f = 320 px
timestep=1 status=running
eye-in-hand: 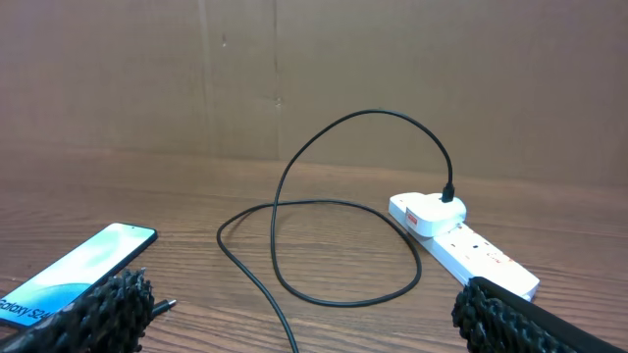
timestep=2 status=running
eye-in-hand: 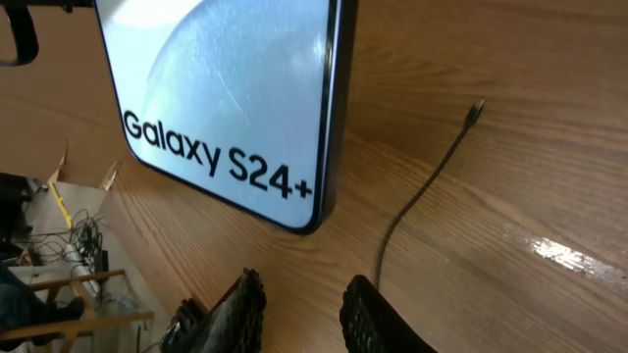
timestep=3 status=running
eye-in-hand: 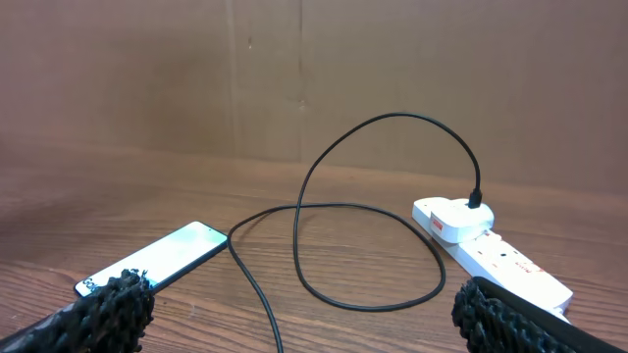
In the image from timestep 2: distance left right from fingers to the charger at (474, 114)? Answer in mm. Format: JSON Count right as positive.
{"right_mm": 184}
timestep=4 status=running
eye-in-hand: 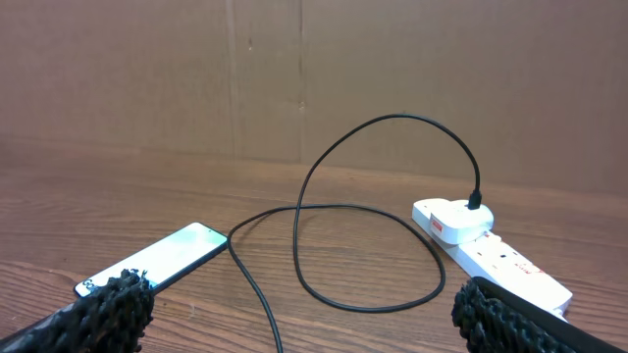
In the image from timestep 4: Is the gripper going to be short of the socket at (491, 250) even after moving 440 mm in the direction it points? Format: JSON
{"answer": false}
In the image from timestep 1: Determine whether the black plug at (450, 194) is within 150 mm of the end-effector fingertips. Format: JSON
{"answer": false}
